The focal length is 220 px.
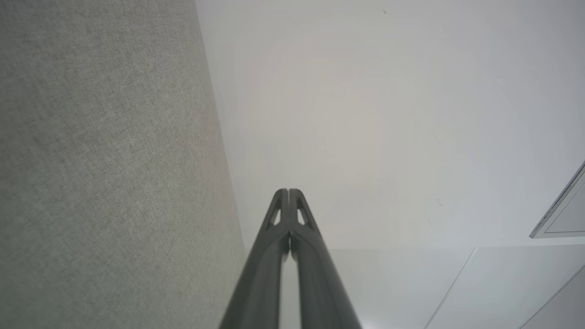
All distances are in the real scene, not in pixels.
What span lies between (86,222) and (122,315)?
0.085 metres

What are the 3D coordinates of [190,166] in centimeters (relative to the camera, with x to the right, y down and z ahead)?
(-12.0, 1.0, 26.4)

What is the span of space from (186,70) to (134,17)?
0.287 ft

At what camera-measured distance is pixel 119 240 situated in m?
0.162

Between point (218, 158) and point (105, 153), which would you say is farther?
point (218, 158)

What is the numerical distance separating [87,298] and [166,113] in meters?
0.162

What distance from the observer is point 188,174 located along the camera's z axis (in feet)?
0.849

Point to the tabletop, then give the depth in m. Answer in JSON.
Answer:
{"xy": [91, 160], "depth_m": 0.142}

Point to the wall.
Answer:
(388,114)

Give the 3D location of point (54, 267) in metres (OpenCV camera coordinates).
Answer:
(-0.134, 0.062, 0.118)

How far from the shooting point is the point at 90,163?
0.142m

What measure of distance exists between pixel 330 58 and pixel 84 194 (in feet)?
1.506

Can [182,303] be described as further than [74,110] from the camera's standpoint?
Yes

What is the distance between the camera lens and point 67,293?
4.92 inches

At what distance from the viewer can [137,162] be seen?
182 mm

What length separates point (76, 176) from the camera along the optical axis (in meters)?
0.132

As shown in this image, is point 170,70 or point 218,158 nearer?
point 170,70

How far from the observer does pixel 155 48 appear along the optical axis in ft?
0.688

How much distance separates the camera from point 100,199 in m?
0.148
